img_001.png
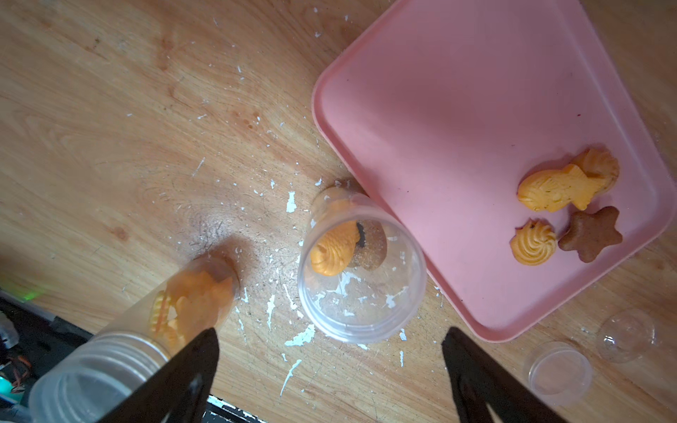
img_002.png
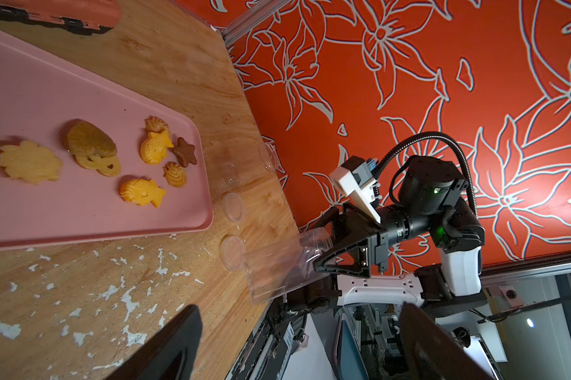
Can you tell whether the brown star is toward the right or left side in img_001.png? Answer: right
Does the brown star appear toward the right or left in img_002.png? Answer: left
